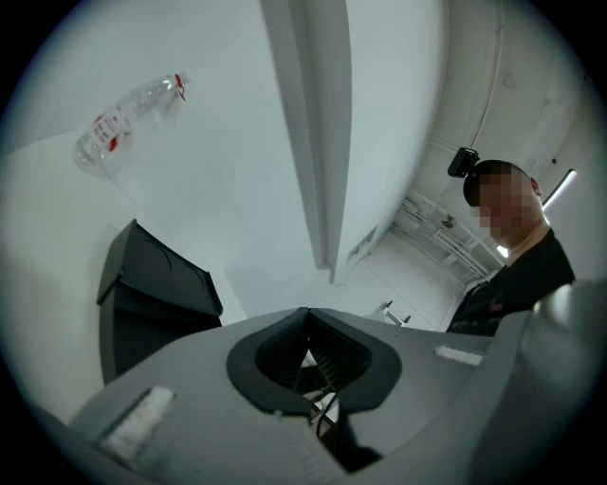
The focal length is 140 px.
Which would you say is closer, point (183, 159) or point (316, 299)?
point (183, 159)

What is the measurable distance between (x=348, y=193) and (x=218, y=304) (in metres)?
0.649

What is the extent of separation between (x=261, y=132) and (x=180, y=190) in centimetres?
31.1

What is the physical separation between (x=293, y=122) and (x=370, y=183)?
0.502 metres

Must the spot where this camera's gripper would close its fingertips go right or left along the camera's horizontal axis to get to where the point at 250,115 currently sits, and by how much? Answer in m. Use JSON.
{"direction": "left", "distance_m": 0.166}

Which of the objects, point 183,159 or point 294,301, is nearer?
point 183,159

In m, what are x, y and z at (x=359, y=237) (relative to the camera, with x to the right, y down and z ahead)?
(0.492, -0.035, 1.219)

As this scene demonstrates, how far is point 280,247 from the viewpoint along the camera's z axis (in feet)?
2.806

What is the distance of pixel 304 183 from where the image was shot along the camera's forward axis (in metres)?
0.643

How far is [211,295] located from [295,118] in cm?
60.7

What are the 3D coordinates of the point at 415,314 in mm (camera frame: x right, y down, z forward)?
(1418, 943, 1430)

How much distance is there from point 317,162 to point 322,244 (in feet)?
2.400

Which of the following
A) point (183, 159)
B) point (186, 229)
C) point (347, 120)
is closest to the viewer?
point (183, 159)

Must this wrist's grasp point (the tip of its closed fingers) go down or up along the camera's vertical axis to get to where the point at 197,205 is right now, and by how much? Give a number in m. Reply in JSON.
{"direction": "up", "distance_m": 0.174}

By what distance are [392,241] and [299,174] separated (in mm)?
1920

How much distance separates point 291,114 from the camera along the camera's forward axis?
389 mm

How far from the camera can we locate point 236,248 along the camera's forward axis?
0.642 meters

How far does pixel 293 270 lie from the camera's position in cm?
117.2

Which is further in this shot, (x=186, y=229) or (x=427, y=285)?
(x=427, y=285)

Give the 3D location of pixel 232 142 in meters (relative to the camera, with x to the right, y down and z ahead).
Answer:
(-0.215, -0.298, 0.354)

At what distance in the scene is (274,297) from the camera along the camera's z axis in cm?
131.3

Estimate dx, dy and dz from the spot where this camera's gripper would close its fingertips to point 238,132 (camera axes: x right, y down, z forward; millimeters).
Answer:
(-204, -378, 232)

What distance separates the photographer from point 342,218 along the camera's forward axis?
763 mm

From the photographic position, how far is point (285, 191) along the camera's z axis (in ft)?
2.005

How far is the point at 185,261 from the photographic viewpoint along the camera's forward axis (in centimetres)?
28.8

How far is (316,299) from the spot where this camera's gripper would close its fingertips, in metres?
1.923

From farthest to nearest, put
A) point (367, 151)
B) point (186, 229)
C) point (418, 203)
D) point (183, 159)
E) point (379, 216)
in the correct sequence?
point (418, 203)
point (379, 216)
point (367, 151)
point (186, 229)
point (183, 159)
